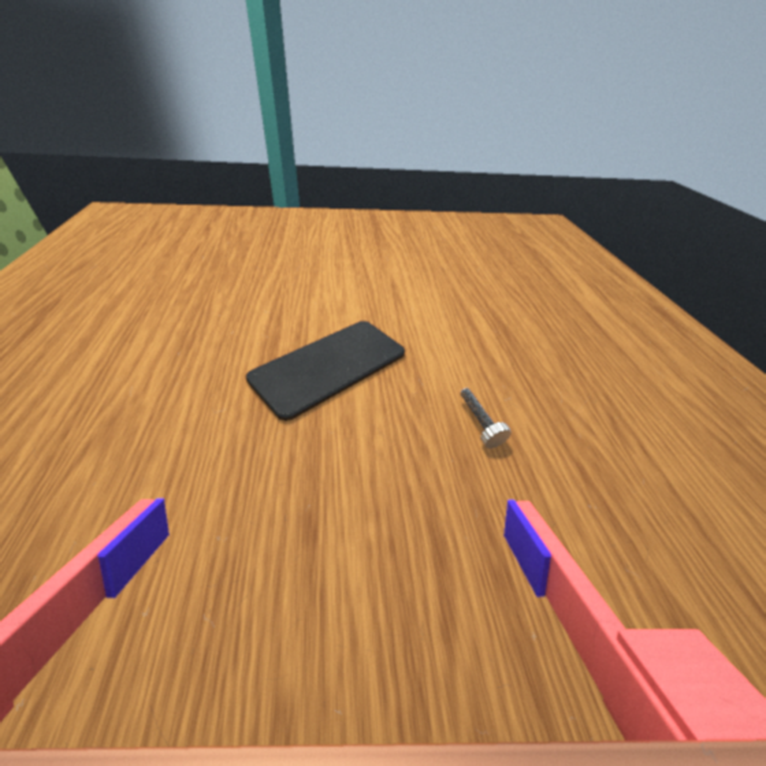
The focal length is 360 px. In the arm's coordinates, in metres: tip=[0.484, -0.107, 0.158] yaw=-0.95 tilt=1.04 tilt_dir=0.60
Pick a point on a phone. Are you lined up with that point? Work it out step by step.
Phone: pixel (323, 368)
Going straight down, the gripper lands at: (344, 624)
Error right in the image: about -0.034 m
Error up in the image: about 0.203 m
Image right, in the arm's axes = (cos(yaw), sin(yaw)) = (cos(-0.95), sin(-0.95)) = (0.582, -0.813)
Image up, in the arm's axes = (-sin(yaw), cos(yaw)) = (0.813, 0.582)
Move = error right * image right + error up * image up = -0.034 * (0.582, -0.813) + 0.203 * (0.813, 0.582) = (0.145, 0.146) m
Target = tip + move = (0.484, -0.107) + (0.145, 0.146) = (0.629, 0.039) m
Distance to move = sqrt(0.145^2 + 0.146^2) = 0.206 m
Lined up (within 0.02 m)? 0.206 >= 0.02, so no
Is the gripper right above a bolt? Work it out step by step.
Bolt: pixel (491, 431)
Going straight down, the gripper lands at: (344, 624)
Error right in the image: about 0.106 m
Error up in the image: about 0.124 m
Image right, in the arm's axes = (cos(yaw), sin(yaw)) = (cos(-0.95), sin(-0.95)) = (0.582, -0.813)
Image up, in the arm's axes = (-sin(yaw), cos(yaw)) = (0.813, 0.582)
Move = error right * image right + error up * image up = 0.106 * (0.582, -0.813) + 0.124 * (0.813, 0.582) = (0.163, -0.014) m
Target = tip + move = (0.484, -0.107) + (0.163, -0.014) = (0.647, -0.121) m
Distance to move = sqrt(0.163^2 + (-0.014)^2) = 0.164 m
Lined up (within 0.02 m)? 0.164 >= 0.02, so no
